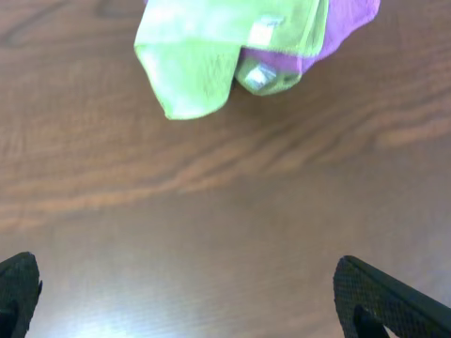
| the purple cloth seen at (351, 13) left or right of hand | right |
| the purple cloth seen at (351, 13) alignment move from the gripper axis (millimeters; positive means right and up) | 198, 89 |
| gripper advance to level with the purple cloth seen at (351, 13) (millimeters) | 332 |
